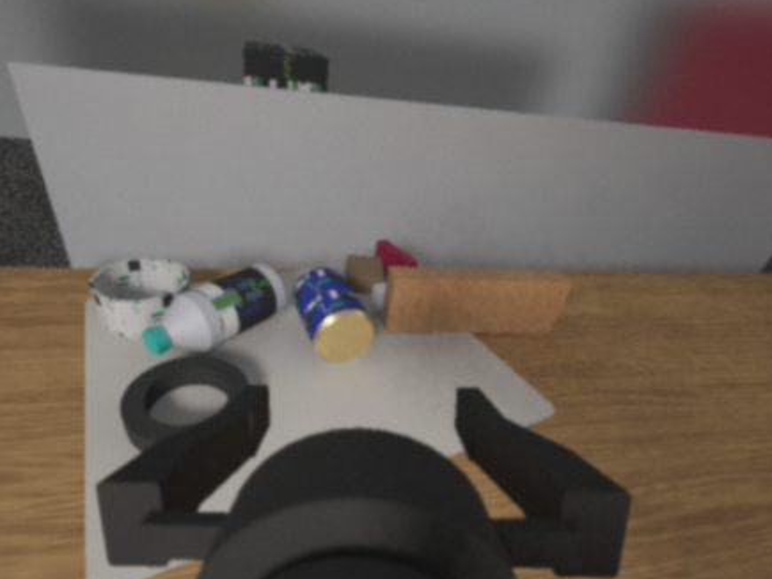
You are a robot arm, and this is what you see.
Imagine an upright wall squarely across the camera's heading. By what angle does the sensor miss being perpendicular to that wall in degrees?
61
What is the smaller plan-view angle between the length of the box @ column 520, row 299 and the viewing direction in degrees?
73
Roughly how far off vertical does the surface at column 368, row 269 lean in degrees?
89
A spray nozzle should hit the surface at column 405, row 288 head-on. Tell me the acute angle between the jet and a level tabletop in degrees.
2
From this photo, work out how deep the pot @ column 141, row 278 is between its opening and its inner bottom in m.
0.047
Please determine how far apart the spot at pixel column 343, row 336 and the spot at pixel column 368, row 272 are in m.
0.190
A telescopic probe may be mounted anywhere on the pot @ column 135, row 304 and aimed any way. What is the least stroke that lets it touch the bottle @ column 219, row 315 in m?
0.012
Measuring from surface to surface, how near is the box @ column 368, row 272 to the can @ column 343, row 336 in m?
0.054
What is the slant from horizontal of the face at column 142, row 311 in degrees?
89
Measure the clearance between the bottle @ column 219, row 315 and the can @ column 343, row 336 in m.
0.010
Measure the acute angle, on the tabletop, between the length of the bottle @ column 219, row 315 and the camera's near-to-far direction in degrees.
29
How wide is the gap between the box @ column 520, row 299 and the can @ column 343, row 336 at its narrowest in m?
0.039
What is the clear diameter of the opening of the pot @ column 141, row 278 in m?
0.101
